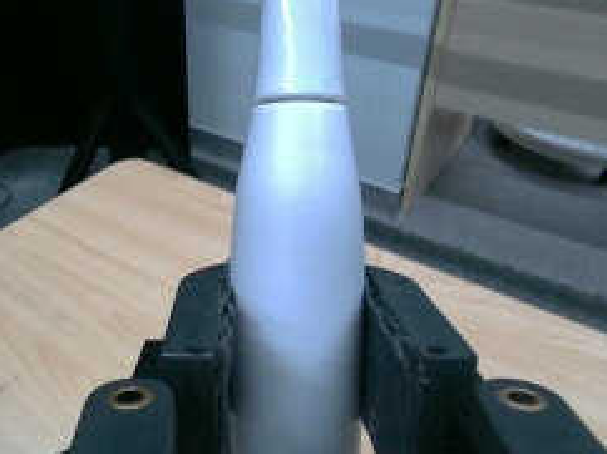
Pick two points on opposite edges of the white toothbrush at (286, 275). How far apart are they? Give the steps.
Actual span ≈ 2.3 cm
Endpoints: (232, 275), (364, 275)
Apparent span = 364 − 232 = 132 px
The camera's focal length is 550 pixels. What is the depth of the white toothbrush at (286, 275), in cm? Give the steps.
Depth = focal length × actual span / apparent span = 550 × 2.3 / 132 = 9.6 cm
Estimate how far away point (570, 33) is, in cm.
106.8
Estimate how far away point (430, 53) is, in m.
1.223
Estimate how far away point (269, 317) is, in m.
0.090
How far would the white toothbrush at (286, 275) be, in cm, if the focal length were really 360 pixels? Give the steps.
Depth = focal length × actual span / apparent span = 360 × 2.3 / 132 = 6.3 cm
